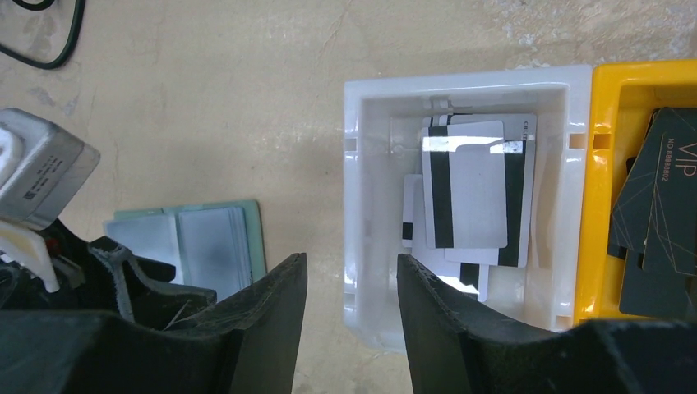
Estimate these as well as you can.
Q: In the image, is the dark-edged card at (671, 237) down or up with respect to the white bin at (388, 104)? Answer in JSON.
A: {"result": "down"}
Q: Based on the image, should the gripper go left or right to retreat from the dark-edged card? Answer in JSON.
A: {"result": "left"}
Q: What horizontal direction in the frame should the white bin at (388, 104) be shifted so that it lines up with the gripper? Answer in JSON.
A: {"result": "left"}
